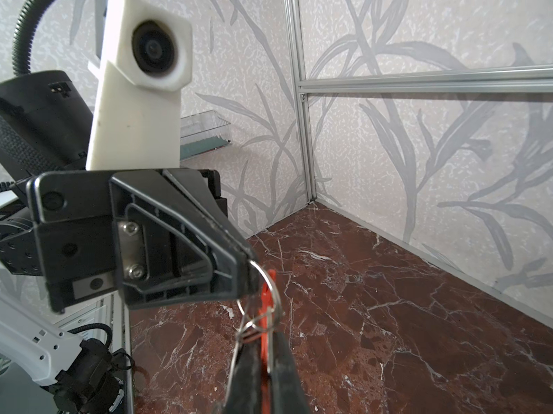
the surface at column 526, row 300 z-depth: 49.8 cm
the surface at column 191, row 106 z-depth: 64.1 cm
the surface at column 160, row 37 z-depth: 10.6 cm
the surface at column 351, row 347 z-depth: 46.6 cm
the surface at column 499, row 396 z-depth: 37.7 cm
